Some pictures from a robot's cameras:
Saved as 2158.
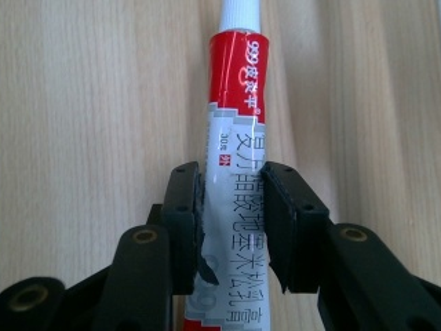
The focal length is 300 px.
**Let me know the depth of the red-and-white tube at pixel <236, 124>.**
3.6 inches

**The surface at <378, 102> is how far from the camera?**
4.8 inches

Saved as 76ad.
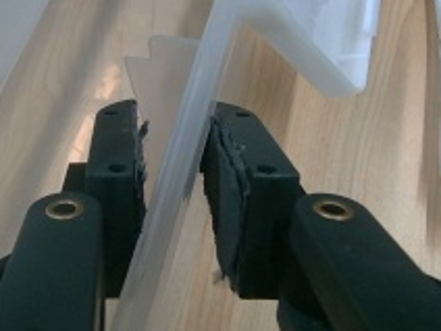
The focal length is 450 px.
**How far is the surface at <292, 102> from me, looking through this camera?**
8.0 inches

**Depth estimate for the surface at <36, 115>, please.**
7.6 inches

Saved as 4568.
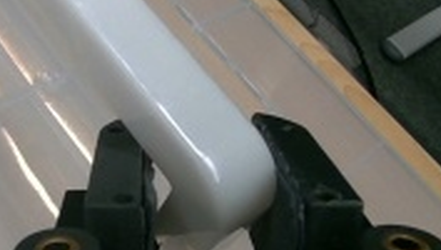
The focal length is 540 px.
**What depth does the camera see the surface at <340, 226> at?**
3.1 inches

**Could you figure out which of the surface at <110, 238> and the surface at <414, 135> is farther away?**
The surface at <414, 135>

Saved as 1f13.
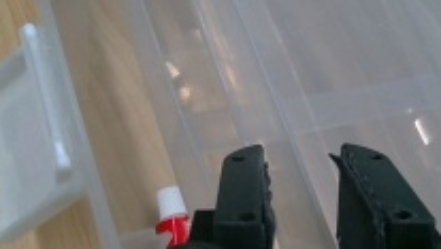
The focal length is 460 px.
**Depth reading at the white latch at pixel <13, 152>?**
7.5 inches

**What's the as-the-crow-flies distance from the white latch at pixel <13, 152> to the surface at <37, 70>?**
1.5 inches

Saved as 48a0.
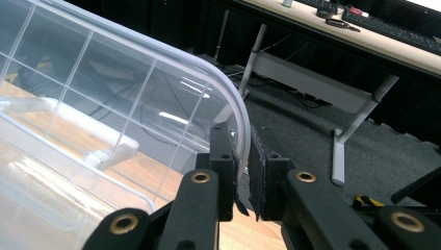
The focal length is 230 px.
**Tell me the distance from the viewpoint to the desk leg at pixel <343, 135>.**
57.9 inches

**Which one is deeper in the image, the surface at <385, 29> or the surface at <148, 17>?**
The surface at <148, 17>

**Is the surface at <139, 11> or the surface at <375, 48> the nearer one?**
The surface at <375, 48>

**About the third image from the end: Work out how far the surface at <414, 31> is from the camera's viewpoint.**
57.7 inches

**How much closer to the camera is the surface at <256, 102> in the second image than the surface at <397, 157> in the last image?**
54.5 inches

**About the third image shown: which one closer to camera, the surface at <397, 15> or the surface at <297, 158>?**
The surface at <297, 158>

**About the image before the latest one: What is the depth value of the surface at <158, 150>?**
10.9 inches

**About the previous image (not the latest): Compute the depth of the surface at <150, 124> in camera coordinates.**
11.2 inches

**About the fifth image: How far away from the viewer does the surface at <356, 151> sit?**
60.5 inches

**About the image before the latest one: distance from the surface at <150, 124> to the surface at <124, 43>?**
2.5 inches

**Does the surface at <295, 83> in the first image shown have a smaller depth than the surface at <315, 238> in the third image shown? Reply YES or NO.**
NO

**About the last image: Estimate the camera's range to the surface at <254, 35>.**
70.1 inches

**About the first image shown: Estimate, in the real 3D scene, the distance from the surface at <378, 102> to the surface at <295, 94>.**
1.3 inches

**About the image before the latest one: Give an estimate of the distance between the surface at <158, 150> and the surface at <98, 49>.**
3.1 inches

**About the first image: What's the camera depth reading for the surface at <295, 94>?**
4.7 inches

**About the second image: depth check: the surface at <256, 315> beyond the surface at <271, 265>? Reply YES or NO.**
YES

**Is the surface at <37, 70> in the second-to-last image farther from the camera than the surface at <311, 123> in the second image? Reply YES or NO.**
NO

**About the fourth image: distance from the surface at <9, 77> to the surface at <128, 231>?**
3.9 inches

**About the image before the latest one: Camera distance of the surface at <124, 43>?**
12.4 inches

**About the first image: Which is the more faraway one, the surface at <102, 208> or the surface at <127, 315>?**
The surface at <102, 208>

